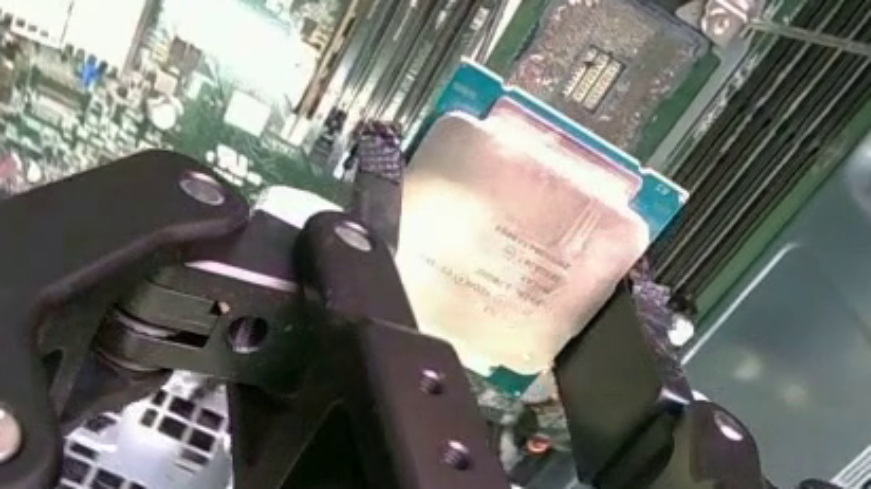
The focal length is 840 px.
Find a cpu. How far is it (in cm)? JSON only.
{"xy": [531, 233], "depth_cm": 14.2}
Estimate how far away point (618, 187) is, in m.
0.143
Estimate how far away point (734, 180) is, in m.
0.291
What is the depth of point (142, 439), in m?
0.339
